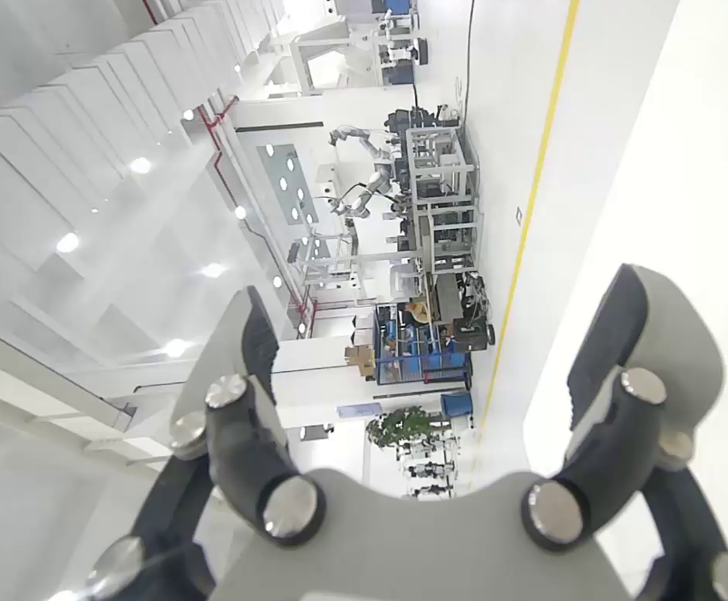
Of the pair the point at <608, 418> and the point at <531, 70>, the one farther out is the point at <531, 70>.
Of the pair the point at <514, 275> and the point at <415, 13>, the one farther out is the point at <415, 13>.
Of the pair the point at <465, 519> and the point at <48, 196>, the one farther out is the point at <48, 196>.
The point at <406, 307> is at a depth of 4.92 m.
The real-world distance between the point at <514, 275> and the point at <48, 196> is approximately 4.22 m.
